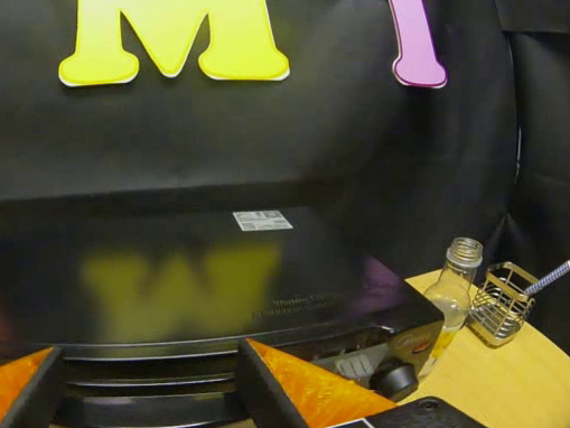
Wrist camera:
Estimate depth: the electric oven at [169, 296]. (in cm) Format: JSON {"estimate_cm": 17.5}
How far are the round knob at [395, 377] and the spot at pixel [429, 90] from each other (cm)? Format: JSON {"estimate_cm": 57.7}
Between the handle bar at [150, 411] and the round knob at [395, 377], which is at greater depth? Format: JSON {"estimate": "round knob"}
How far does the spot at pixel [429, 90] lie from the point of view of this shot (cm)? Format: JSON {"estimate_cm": 59.3}
